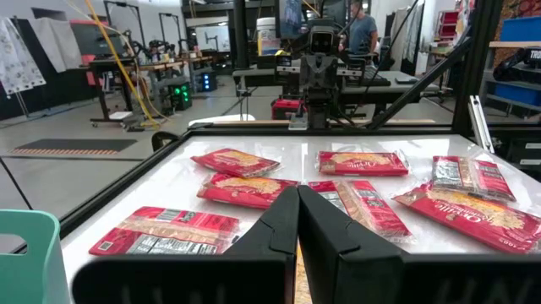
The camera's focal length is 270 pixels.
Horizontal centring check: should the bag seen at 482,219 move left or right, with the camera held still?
Left.
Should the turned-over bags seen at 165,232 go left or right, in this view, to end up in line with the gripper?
Right.
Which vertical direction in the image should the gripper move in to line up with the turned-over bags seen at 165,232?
Down.
